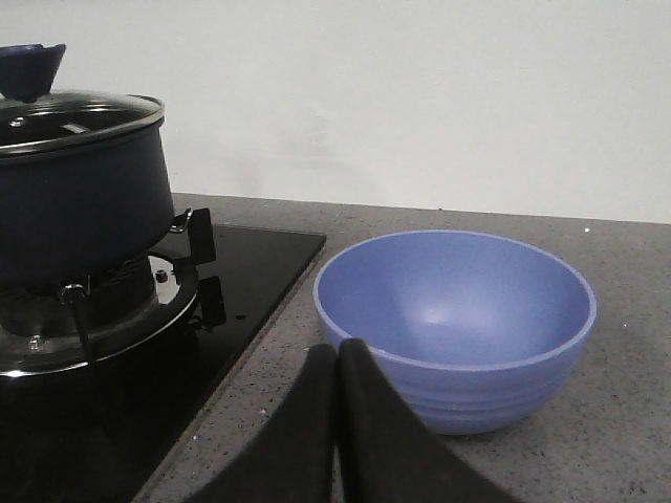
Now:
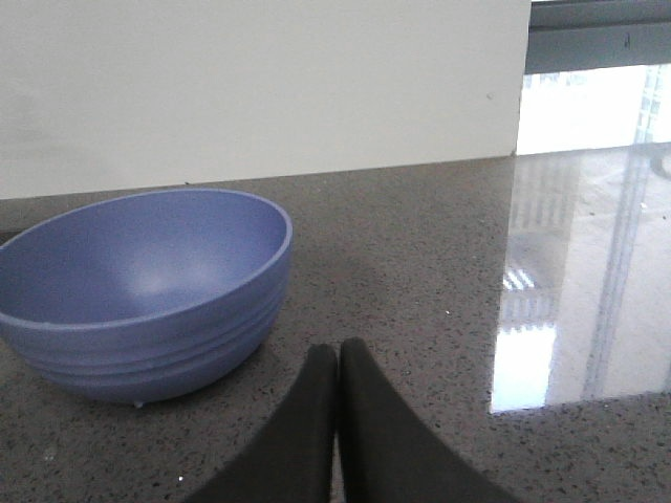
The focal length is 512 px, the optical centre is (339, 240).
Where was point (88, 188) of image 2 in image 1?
[354, 201]
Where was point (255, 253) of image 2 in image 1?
[534, 308]
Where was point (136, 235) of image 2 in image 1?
[421, 267]
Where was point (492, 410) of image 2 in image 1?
out of view
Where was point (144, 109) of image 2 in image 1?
[416, 137]
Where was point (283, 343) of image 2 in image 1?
[551, 405]
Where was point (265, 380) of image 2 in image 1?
[535, 441]
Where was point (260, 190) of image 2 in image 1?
[515, 228]
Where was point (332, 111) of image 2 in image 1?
[608, 155]
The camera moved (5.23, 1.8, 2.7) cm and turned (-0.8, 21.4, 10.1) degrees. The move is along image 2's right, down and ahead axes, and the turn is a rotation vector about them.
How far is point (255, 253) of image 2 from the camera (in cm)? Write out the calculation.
Same point in image 1: (534, 308)
Lens distortion: small
Without the rotation = (534, 308) rotated by (0.8, -21.4, -10.1) degrees = (342, 280)
Disparity in x = 342 - 255 = 87 px
Pixels from centre = 342 - 339 = 3 px
Depth = (focal length · move right - pixels from centre · move ahead) / disparity = (512 · 5.23 - 3 · 2.7) / 87 = (2677.76 - 8.1) / 87 = 2669.66 / 87 = 30.7 cm
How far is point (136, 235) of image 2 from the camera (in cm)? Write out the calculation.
Same point in image 1: (421, 267)
Lens distortion: small
Without the rotation = (421, 267) rotated by (0.8, -21.4, -10.1) degrees = (231, 262)
Disparity in x = 231 - 136 = 95 px
Pixels from centre = 231 - 339 = -108 px
Depth = (focal length · move right - pixels from centre · move ahead) / disparity = (512 · 5.23 - (-108) · 2.7) / 95 = (2677.76 - (-291.6)) / 95 = 2969.36 / 95 = 31.3 cm
